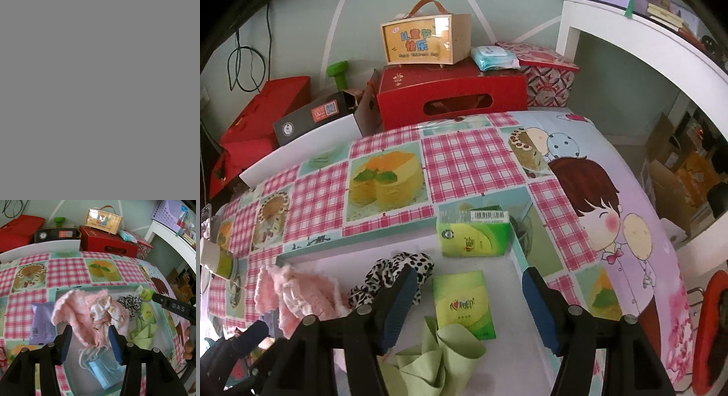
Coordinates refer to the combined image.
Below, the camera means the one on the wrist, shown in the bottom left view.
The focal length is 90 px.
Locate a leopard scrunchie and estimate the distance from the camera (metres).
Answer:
[129,301], 0.222 metres

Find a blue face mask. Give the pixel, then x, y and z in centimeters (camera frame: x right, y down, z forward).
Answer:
(102, 370), at (1.0, 12.2, 12.2)

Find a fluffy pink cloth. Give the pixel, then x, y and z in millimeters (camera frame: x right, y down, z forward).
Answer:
(75, 308), at (-40, 19, 158)

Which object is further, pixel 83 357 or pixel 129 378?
pixel 83 357

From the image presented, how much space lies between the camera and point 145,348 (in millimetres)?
170

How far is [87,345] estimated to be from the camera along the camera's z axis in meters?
0.145

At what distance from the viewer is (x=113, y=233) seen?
446 millimetres

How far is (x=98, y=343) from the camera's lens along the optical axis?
0.149 m

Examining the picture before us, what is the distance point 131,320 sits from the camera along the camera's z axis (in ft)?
0.736

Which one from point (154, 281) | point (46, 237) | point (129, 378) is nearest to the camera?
point (129, 378)

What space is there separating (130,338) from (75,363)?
0.133 meters

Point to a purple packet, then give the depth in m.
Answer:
(41, 322), 0.153 m

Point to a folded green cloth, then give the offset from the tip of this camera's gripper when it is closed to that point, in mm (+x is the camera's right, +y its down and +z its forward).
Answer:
(143,332), offset (120, 37, 62)

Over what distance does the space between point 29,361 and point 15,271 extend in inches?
12.30

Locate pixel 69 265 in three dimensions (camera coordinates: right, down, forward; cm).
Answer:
(-9.2, -10.9, 27.8)

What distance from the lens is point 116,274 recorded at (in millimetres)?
313

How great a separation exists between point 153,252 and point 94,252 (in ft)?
2.879

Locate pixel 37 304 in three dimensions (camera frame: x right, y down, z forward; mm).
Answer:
(-128, 13, 168)

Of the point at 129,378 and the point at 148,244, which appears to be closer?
the point at 129,378

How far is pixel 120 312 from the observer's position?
0.510 ft

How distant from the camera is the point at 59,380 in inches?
4.45

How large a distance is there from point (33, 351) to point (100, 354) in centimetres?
11.5
